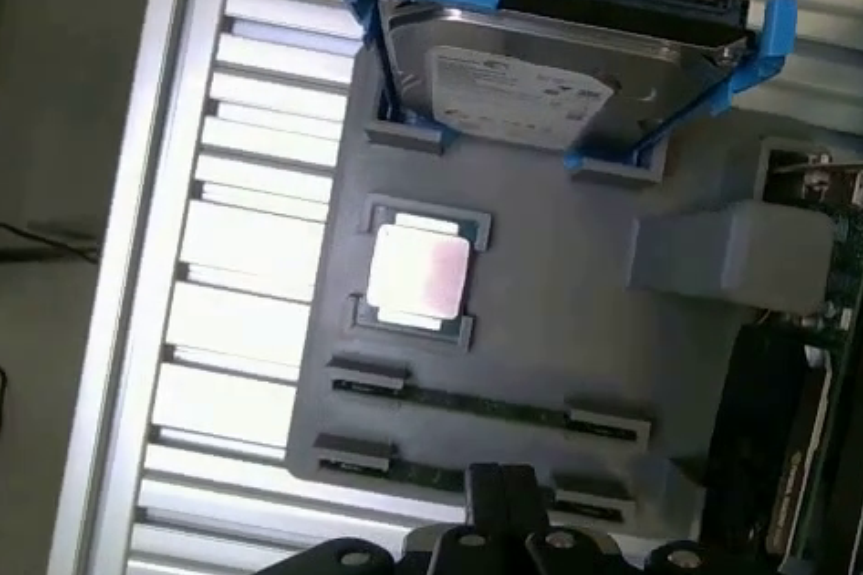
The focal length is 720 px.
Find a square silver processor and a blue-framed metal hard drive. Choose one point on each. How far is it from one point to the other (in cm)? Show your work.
Square silver processor: at (415, 272), depth ≈ 32.1 cm
Blue-framed metal hard drive: at (548, 86), depth ≈ 23.3 cm
Difference across the image ≈ 7.7 cm
Depth difference = 32.1 − 23.3 = 8.8 cm
Straight-line distance = √(difference across the image² + depth difference²) = √(7.7² + 8.8²) = 11.7 cm
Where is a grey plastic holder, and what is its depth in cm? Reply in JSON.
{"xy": [555, 314], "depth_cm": 33.4}
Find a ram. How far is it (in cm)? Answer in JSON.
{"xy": [418, 473], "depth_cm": 32.9}
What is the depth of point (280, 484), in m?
0.346
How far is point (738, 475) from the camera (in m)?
0.288
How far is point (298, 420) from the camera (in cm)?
33.8
